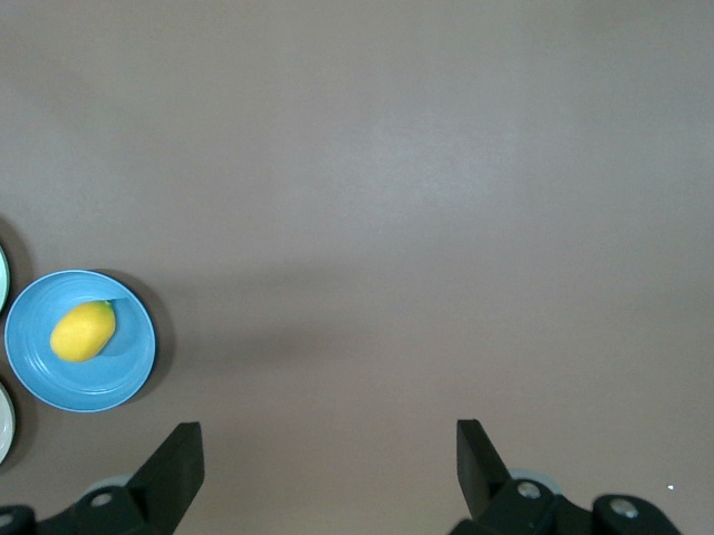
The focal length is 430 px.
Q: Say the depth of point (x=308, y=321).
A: 61.3 centimetres or so.
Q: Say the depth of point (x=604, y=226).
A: 60.8 centimetres or so.
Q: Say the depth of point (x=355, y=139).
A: 58.3 centimetres or so.
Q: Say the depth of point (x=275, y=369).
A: 62.0 centimetres or so.
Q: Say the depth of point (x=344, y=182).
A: 59.0 centimetres or so.
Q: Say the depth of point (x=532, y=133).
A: 58.9 centimetres or so.
